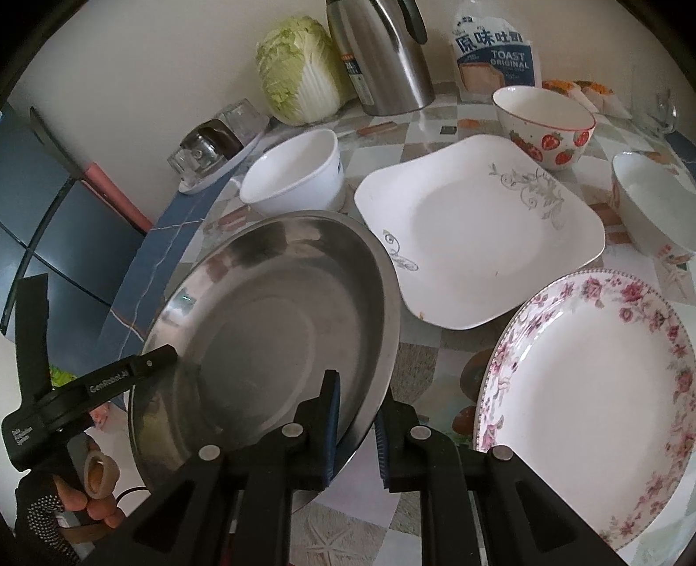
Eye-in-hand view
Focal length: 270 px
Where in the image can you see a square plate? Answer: x=475, y=231
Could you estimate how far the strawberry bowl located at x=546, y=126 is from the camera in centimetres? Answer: 15.7cm
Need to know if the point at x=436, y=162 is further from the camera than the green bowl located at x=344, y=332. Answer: I can't see the green bowl here.
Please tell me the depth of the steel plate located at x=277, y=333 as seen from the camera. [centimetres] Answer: 18.3cm
